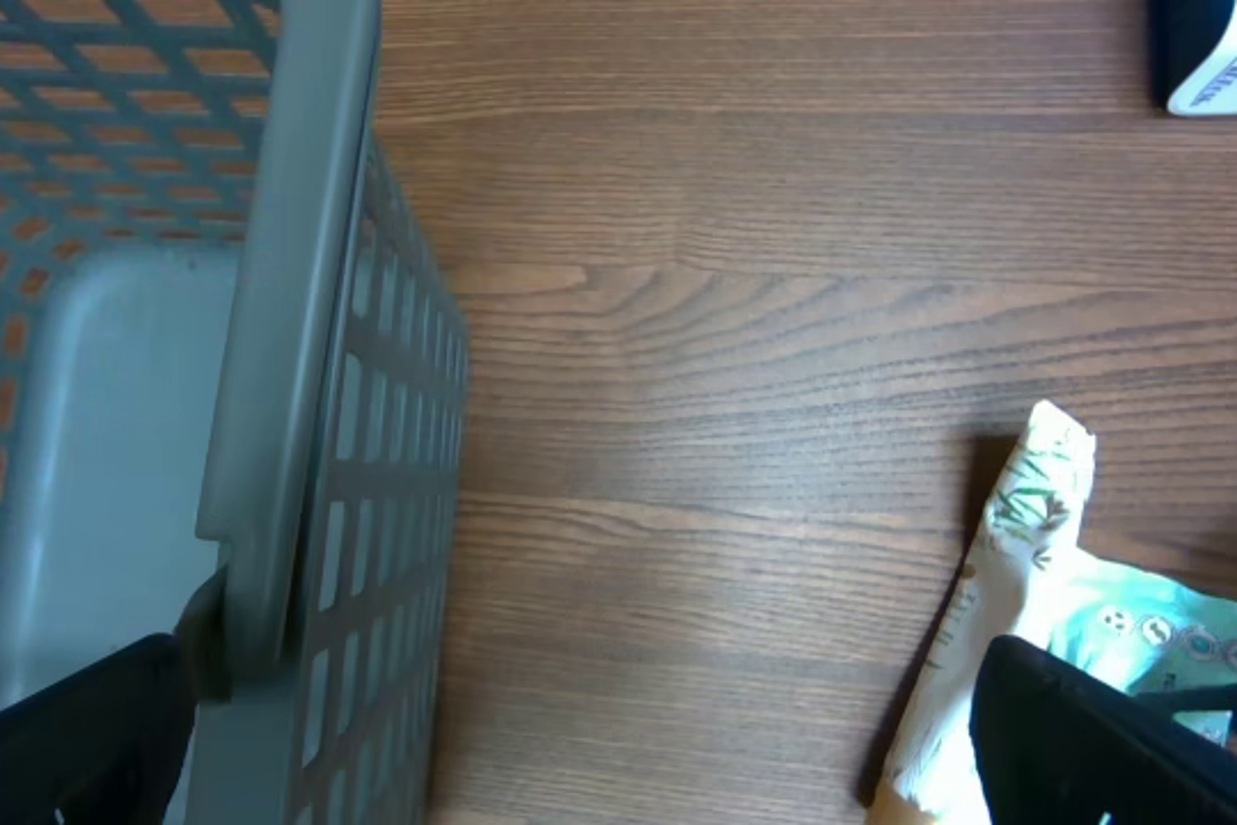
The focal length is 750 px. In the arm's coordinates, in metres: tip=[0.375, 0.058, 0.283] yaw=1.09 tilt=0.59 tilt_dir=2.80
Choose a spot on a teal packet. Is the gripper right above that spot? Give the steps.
Teal packet: pixel (1157, 638)
Going straight down, the gripper lands at: (620, 552)
Error right in the image ≈ 0.234 m
Error up in the image ≈ -0.033 m
Image right, in the arm's axes = (cos(yaw), sin(yaw)) = (cos(1.09), sin(1.09)) = (0.462, 0.887)
Image up, in the arm's axes = (-sin(yaw), cos(yaw)) = (-0.887, 0.462)
Move = error right × image right + error up × image up = 0.234 × (0.462, 0.887) + (-0.033) × (-0.887, 0.462) = (0.137, 0.192) m
Target = tip + move = (0.375, 0.058) + (0.137, 0.192) = (0.512, 0.250) m
Length of the move = √(0.137² + 0.192²) = 0.236 m
Lined up (within 0.02 m)? 0.236 ≥ 0.02, so no
